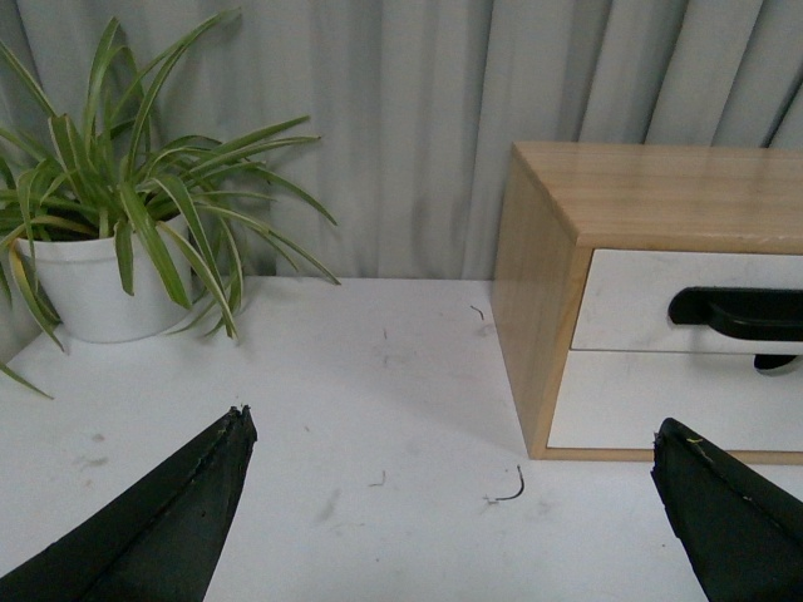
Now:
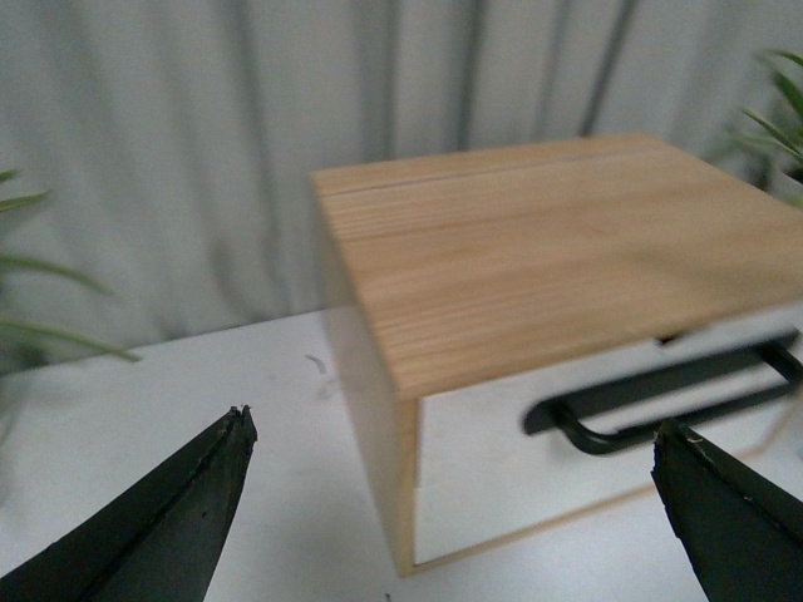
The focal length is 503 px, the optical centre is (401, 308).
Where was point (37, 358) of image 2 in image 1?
[268, 270]
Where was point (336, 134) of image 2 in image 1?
[537, 120]
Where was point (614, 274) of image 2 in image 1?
[773, 213]
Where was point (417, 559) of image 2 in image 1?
[550, 441]
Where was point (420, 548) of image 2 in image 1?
[557, 428]
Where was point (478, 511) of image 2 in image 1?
[615, 400]
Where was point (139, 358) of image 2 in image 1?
[340, 283]
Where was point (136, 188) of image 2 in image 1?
[378, 143]
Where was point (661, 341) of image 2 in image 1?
out of view
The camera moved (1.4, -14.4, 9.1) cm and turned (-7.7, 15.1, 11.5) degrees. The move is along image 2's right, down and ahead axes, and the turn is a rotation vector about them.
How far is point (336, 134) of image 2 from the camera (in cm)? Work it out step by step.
Match in image 1: (537, 120)
Lens distortion: small
With the camera's turn undone = (537, 120) rotated by (7.7, -15.1, -11.5) degrees = (358, 33)
Parallax in y = 33 − 134 = -101 px
Pixels from centre = 33 − 308 = -275 px
Depth = (focal length × move down − pixels from centre × move ahead) / parallax = (503 × (-14.4) − (-275) × 9.1) / (-101) = (-7243.2 − (-2502.5)) / (-101) = -4740.7 / (-101) = 46.9 cm
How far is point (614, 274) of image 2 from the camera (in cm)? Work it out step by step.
Match in image 1: (773, 213)
Lens distortion: small
With the camera's turn undone = (773, 213) rotated by (7.7, -15.1, -11.5) degrees = (580, 105)
Parallax in y = 105 − 274 = -169 px
Pixels from centre = 105 − 308 = -203 px
Depth = (focal length × move down − pixels from centre × move ahead) / parallax = (503 × (-14.4) − (-203) × 9.1) / (-169) = (-7243.2 − (-1847.3)) / (-169) = -5395.9 / (-169) = 31.9 cm
